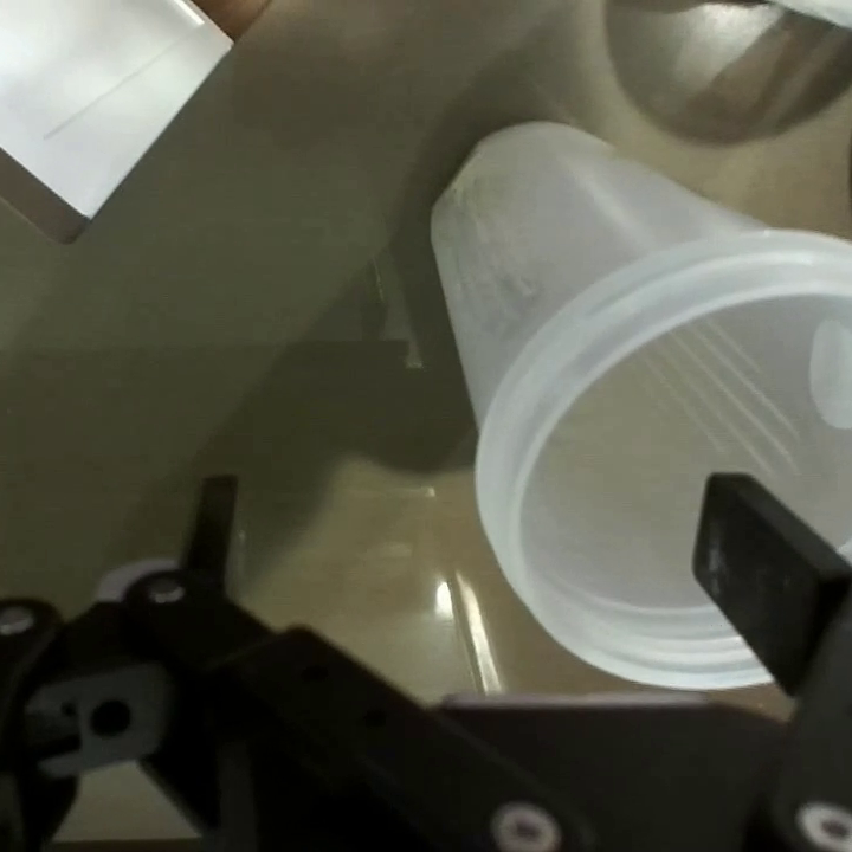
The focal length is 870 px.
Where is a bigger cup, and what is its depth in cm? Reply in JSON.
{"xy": [696, 344], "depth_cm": 23.2}
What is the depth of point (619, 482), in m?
0.215
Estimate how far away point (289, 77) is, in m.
0.293
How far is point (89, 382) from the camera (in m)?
0.348
